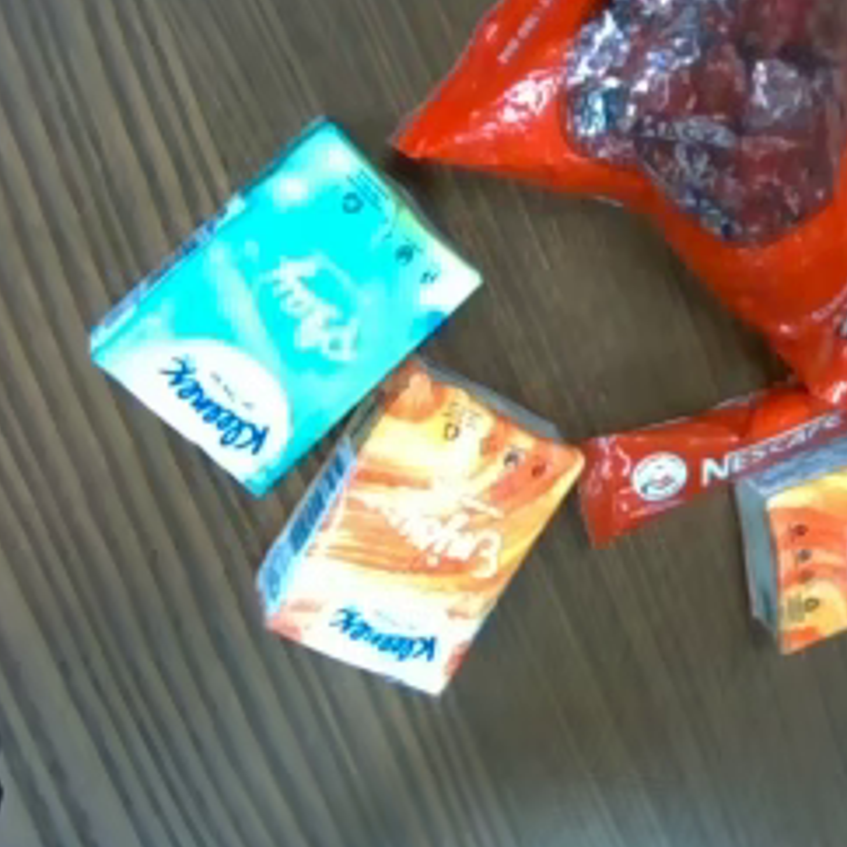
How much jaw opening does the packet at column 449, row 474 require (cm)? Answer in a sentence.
Width-wise, the packet at column 449, row 474 comes in at 5.4 centimeters.
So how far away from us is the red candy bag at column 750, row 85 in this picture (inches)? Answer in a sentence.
The red candy bag at column 750, row 85 appears at a camera distance of 10.5 inches.
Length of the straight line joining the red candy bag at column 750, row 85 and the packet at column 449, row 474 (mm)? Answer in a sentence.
The actual distance between the red candy bag at column 750, row 85 and the packet at column 449, row 474 is close to 117 millimeters.
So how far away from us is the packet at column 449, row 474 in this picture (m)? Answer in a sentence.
The camera sees the packet at column 449, row 474 at a depth of 0.276 meters.
